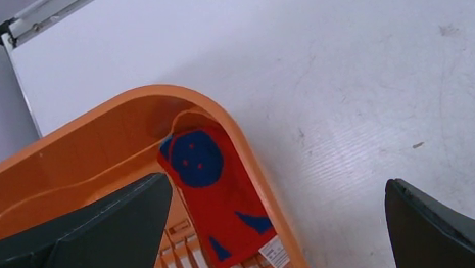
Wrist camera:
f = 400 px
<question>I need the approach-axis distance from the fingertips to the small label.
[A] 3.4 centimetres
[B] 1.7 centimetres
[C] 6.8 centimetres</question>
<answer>C</answer>
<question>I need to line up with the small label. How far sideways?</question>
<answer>0.9 centimetres to the left</answer>
